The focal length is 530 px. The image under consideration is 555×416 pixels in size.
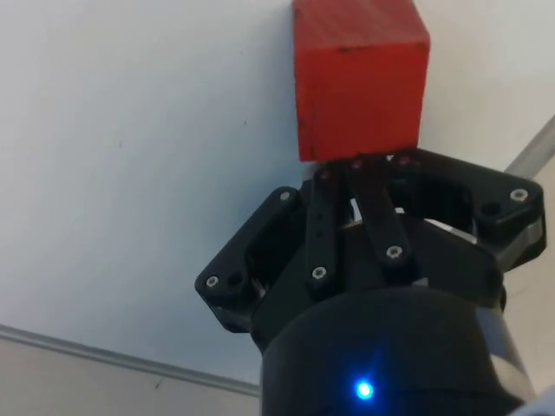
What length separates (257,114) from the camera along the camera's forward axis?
0.276m

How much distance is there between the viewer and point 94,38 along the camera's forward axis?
9.75 inches

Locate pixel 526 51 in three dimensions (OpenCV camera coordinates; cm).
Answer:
(11.9, -8.0, 25.5)

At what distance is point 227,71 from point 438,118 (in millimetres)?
113

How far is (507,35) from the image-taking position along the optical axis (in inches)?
9.82

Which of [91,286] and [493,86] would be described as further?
[91,286]

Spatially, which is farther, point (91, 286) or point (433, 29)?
point (91, 286)

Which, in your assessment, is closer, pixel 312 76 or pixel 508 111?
pixel 312 76

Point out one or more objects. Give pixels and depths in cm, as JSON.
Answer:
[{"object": "red cube", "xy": [358, 76], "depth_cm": 17.7}]

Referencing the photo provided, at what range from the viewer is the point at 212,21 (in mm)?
243

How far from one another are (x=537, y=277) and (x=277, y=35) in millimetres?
248

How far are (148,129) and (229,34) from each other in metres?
0.069

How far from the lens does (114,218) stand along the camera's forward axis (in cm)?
32.4

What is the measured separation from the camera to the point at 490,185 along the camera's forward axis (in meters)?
0.164

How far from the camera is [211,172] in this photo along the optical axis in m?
0.301

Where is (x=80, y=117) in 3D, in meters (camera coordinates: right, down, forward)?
(-0.103, -0.052, 0.276)

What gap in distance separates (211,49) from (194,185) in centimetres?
8.5

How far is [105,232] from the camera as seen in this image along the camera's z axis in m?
0.332
